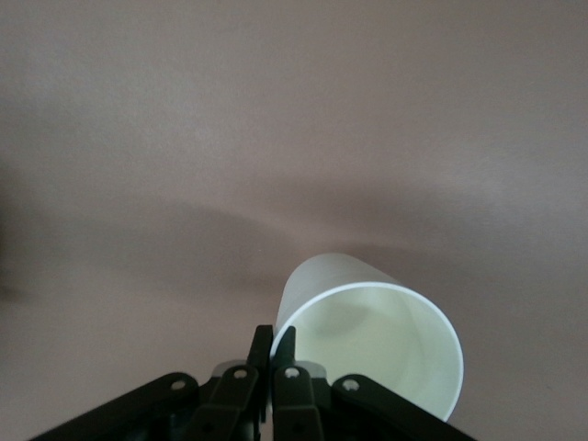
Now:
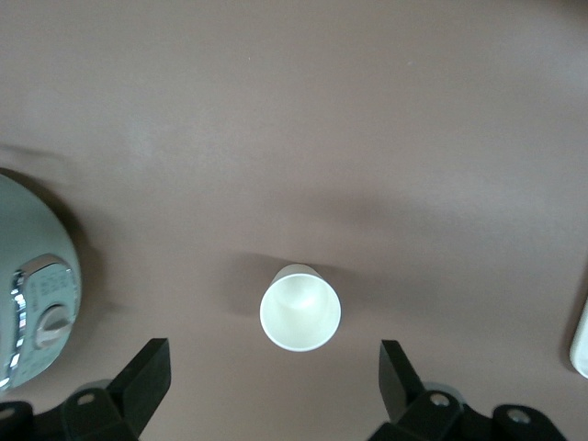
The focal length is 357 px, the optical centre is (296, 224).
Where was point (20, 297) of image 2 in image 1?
out of view
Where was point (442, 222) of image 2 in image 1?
[497, 186]
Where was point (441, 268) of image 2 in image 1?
[490, 254]
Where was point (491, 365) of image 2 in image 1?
[552, 393]
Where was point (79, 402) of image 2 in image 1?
on the gripper
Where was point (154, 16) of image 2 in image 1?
out of view
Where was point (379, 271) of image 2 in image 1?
[401, 255]
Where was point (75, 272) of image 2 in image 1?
out of view
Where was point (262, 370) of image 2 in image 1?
hidden
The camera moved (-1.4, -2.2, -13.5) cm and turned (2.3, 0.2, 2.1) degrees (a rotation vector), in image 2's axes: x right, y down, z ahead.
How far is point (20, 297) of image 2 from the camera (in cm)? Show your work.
Match in image 1: out of view, so can't triangulate
Depth by eye ≈ 29.6 cm
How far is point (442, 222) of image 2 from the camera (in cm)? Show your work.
Match in image 1: (497, 186)
Lens distortion: small
Corrected for the turn = (497, 186) rotated by (-2.3, -0.2, -2.1) degrees = (493, 193)
Disparity in x = 493 − 442 = 51 px
Pixels from centre = 493 − 296 = 197 px
Depth = (focal length × move right − pixels from centre × move ahead) / disparity = (357 × (-1.4) − 197 × (-13.5)) / 51 = (-499.8 − (-2659.5)) / 51 = 2159.7 / 51 = 42.3 cm
